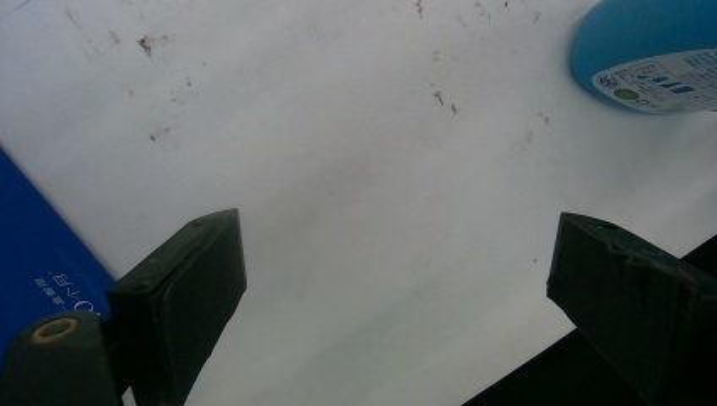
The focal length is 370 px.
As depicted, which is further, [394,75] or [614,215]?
[614,215]

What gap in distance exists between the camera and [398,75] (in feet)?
0.609

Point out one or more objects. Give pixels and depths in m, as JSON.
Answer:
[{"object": "bottle", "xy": [648, 51], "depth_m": 0.148}]

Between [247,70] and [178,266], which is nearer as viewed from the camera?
[178,266]

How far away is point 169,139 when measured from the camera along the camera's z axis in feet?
0.582

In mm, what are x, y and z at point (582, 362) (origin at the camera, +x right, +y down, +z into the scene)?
(139, 99, 227)

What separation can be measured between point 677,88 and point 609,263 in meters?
0.139

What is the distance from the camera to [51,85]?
6.61 inches

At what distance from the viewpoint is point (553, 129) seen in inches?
7.89

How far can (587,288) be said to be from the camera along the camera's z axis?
78mm

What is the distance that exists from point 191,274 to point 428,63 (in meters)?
0.159

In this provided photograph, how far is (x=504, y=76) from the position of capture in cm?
19.2

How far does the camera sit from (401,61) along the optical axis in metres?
0.185

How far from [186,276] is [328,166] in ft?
0.414

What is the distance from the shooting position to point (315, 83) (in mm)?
181

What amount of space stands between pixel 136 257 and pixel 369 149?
0.130 m

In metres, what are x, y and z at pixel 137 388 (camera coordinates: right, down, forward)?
(-0.038, 0.032, 0.062)

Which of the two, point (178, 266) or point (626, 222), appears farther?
point (626, 222)
